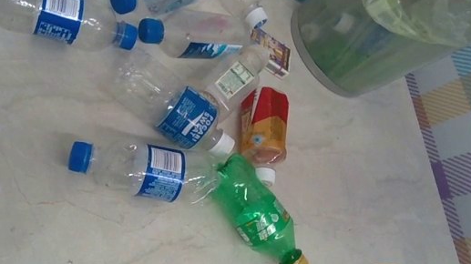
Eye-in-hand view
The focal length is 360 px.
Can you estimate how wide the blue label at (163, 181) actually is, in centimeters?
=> 4 cm
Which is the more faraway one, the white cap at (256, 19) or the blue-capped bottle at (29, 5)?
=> the white cap
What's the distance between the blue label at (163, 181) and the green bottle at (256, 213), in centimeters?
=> 12 cm
